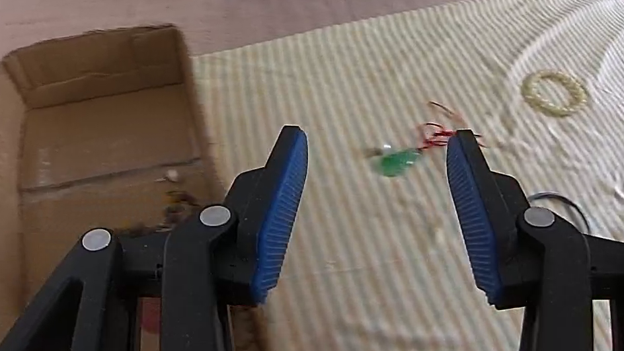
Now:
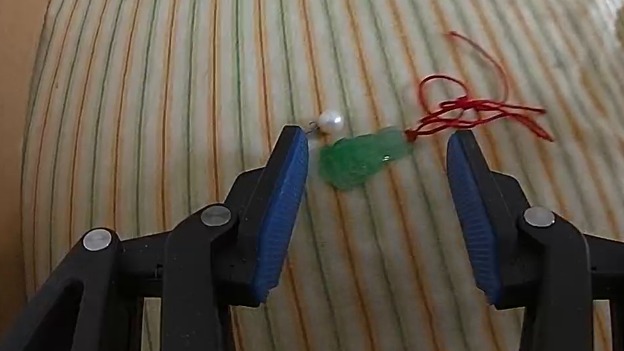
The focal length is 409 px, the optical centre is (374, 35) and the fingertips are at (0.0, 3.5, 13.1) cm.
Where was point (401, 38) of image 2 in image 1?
[407, 108]
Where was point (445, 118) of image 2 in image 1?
[435, 141]
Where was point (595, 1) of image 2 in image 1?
[508, 77]
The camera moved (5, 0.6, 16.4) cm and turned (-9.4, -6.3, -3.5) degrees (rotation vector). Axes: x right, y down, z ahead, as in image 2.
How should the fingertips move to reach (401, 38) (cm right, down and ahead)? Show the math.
In image 1: (407, 108)
Lens distortion: small
Corrected for the turn = (407, 108) rotated by (9.4, 6.3, 3.5) degrees = (450, 44)
Disparity in x = 450 - 401 = 49 px
Pixels from centre = 450 - 374 = 76 px
Depth = (focal length * move right - pixels from centre * move ahead) / disparity = (409 * 5 - 76 * 16.4) / 49 = (2045 - 1246.4) / 49 = 798.6 / 49 = 16.3 cm
Right of the camera = (x - centre x) * depth / focal length = (401 - 374) * 16.3 / 409 = 1.1 cm
Down from the camera = (y - centre y) * depth / focal length = (38 - 35) * 16.3 / 409 = 0.1 cm
From the fingertips = (right, down, depth) - fingertips = (1.1, 0.1, 16.3) - (0.0, 3.5, 13.1) = (1.1, -3.4, 3.2) cm
Would the fingertips close on that exact spot? no
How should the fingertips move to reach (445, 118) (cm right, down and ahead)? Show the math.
In image 1: (435, 141)
Lens distortion: too large to triangulate
Estimated depth: about 14.2 cm
Right of the camera = (x - centre x) * depth / focal length = (445 - 374) * 14.2 / 409 = 2.5 cm
Down from the camera = (y - centre y) * depth / focal length = (118 - 35) * 14.2 / 409 = 2.9 cm
From the fingertips = (right, down, depth) - fingertips = (2.5, 2.9, 14.2) - (0.0, 3.5, 13.1) = (2.5, -0.6, 1.1) cm
Would the fingertips close on that exact spot? maybe
